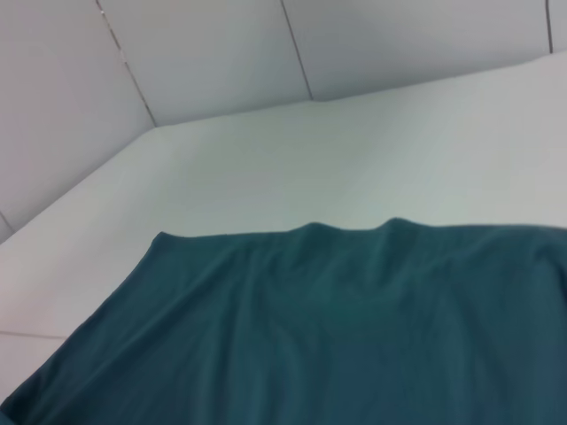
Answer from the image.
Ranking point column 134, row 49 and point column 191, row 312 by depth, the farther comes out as point column 134, row 49.
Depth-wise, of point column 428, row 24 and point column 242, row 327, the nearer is point column 242, row 327.
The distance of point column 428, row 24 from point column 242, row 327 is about 57.9 cm.
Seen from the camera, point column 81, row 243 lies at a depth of 77.3 cm.
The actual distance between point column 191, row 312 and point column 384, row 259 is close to 19.4 cm.
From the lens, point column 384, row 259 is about 48.6 cm away.
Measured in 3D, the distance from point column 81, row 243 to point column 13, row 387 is 28.0 cm.
